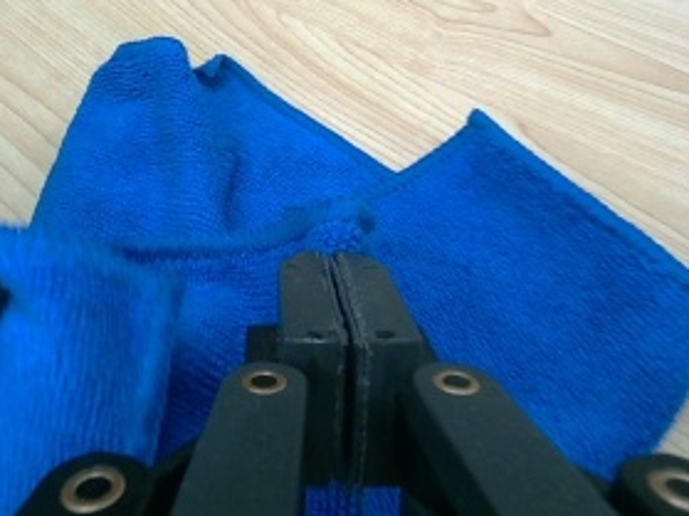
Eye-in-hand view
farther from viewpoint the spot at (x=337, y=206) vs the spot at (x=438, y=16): the spot at (x=438, y=16)
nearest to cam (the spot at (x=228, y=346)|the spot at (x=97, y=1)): the spot at (x=228, y=346)
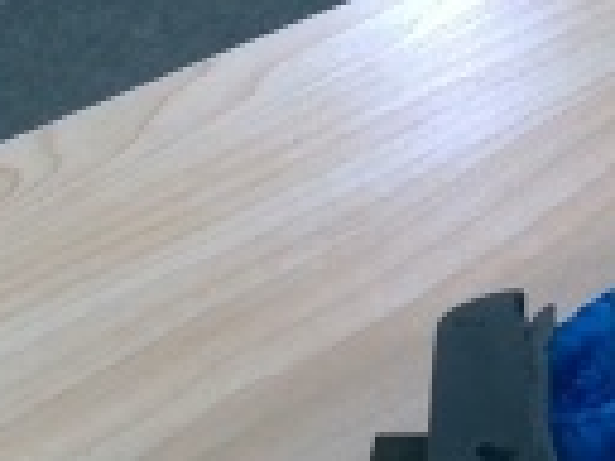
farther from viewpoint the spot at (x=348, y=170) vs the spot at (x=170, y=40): the spot at (x=170, y=40)
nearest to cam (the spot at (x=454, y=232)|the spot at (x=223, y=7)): the spot at (x=454, y=232)
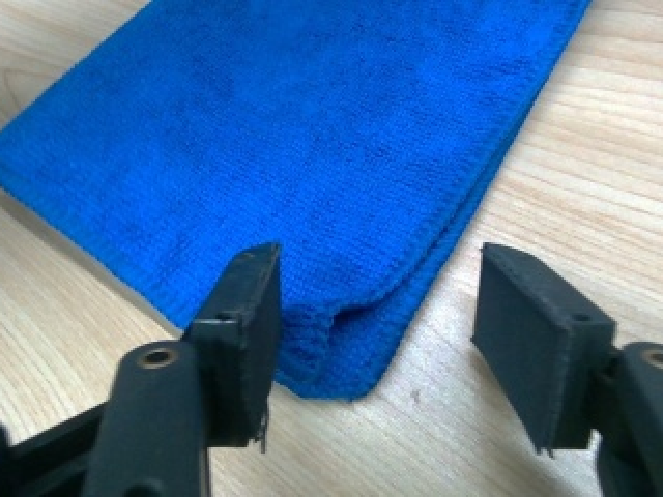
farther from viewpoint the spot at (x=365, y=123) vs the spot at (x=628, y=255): the spot at (x=365, y=123)
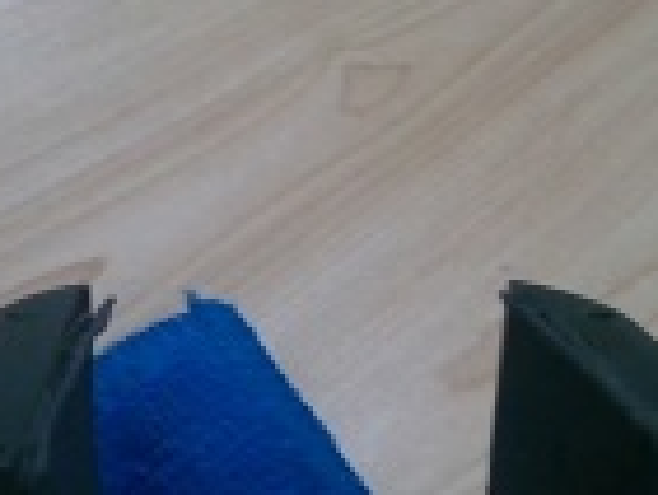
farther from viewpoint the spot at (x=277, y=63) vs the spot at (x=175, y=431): the spot at (x=277, y=63)
